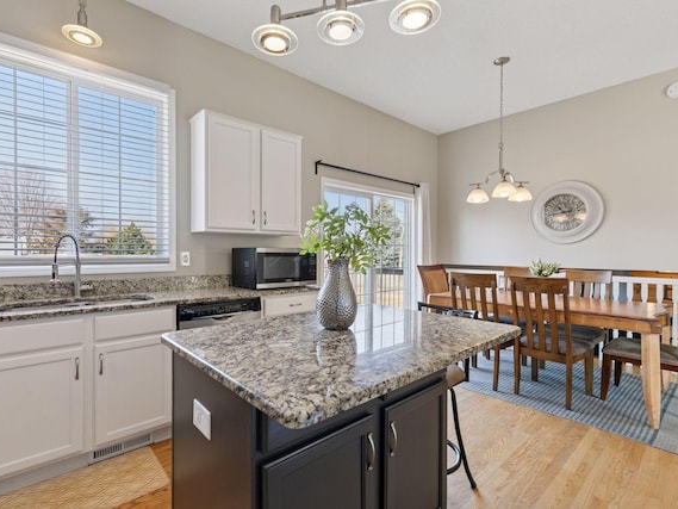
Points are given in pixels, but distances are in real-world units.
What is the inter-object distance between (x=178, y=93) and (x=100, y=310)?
1834 millimetres

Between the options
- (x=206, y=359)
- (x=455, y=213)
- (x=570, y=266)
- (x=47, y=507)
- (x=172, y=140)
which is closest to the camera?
(x=206, y=359)

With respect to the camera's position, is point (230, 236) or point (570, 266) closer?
point (230, 236)

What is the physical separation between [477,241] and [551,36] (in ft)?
8.91

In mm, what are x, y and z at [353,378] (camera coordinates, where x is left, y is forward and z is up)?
(-36, 929, -321)

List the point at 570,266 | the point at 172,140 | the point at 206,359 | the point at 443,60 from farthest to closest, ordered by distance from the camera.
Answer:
the point at 570,266 → the point at 443,60 → the point at 172,140 → the point at 206,359

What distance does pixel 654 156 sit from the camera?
394 cm

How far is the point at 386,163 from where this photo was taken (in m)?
4.76

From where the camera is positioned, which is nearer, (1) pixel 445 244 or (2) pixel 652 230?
(2) pixel 652 230

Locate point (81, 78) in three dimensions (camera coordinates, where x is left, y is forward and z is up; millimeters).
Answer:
(1786, 2419, 1222)

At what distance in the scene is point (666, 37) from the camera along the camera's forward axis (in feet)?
10.6

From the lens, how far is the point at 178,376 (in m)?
1.28

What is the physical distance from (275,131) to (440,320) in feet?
7.31

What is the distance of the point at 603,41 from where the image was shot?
3233 millimetres

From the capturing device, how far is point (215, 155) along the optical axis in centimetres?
275

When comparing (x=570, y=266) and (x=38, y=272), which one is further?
(x=570, y=266)

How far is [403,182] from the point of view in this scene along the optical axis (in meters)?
4.96

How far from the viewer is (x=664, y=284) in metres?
3.72

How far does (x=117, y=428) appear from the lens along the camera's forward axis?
2052 millimetres

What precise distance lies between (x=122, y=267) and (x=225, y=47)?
2098 millimetres

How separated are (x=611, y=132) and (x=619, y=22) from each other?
5.09 ft

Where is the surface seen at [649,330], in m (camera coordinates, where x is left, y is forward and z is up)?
(-2.09, 2.49, -0.51)

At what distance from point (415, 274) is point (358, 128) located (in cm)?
222
